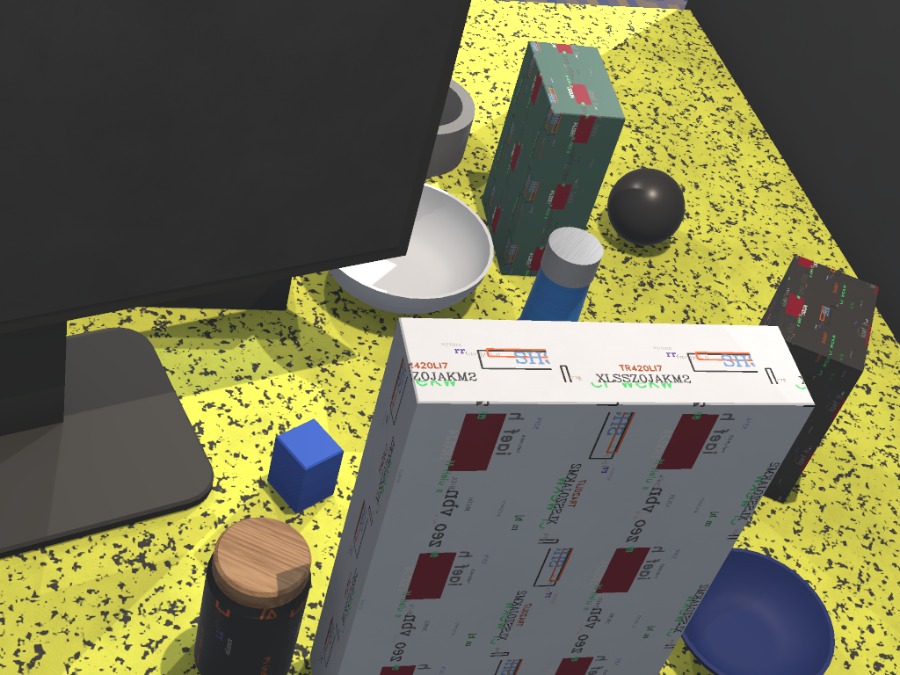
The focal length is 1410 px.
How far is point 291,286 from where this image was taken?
112.3cm

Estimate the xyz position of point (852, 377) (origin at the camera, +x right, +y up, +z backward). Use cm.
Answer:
(27.7, -2.8, -97.4)

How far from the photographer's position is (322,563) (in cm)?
94.2

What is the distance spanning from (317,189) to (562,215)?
298 mm

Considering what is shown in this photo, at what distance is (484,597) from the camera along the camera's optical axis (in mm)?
773

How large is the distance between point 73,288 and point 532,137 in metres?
0.408

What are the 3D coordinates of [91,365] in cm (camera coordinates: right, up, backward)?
(-25.5, -2.0, -100.8)

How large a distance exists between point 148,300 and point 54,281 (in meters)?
0.069

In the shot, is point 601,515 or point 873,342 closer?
point 601,515

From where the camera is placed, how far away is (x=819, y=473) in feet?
3.612

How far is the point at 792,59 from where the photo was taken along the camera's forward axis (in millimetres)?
1380

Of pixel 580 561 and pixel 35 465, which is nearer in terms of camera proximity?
pixel 580 561

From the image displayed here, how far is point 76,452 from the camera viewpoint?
95.1 centimetres

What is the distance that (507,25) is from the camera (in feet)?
4.809

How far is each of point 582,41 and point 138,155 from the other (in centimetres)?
75.9

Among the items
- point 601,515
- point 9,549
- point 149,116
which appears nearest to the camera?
point 601,515

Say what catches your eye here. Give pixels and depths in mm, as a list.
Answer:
- box (550,152): 1097 mm
- jar (253,599): 787 mm

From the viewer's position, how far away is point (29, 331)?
2.920 ft
